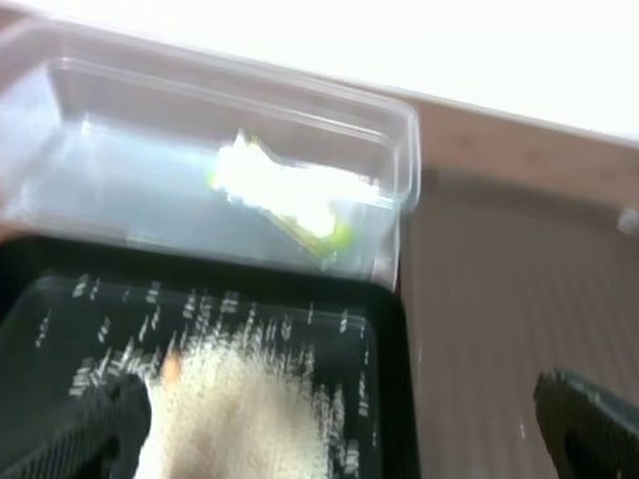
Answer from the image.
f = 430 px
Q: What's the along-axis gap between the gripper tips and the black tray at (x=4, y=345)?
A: 0.138 meters
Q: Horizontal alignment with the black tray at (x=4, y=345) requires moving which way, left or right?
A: Left
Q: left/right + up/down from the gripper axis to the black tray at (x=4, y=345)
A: 0.207 meters left, 0.102 meters down
